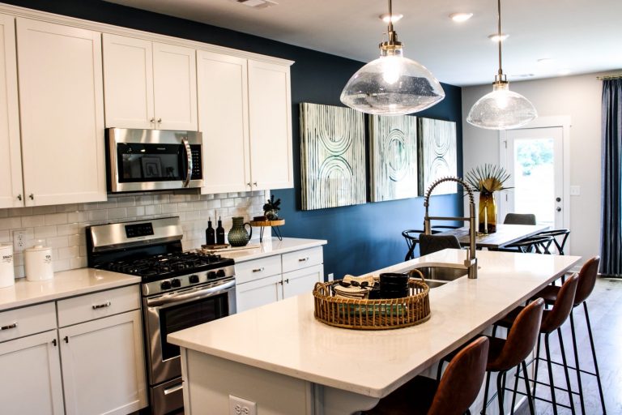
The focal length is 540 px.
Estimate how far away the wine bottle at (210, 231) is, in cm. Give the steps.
Opposite edges: (209, 217), (210, 245)
True size ≈ 21.6 cm
Size in pixels = √((210 - 209)² + (245 - 217)²) = 28 px
Distance = focal length · true size / size in pixels = 540 · 21.6 / 28 = 416.6 cm
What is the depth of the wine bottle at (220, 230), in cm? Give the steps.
Opposite edges: (219, 216), (221, 244)
True size ≈ 22.4 cm
Size in pixels = √((221 - 219)² + (244 - 216)²) = 28 px
Distance = focal length · true size / size in pixels = 540 · 22.4 / 28 = 432.0 cm
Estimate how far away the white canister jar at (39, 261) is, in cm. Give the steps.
Opposite edges: (38, 244), (38, 281)
True size ≈ 21.1 cm
Size in pixels = 281 - 244 = 37 px
Distance = focal length · true size / size in pixels = 540 · 21.1 / 37 = 307.9 cm
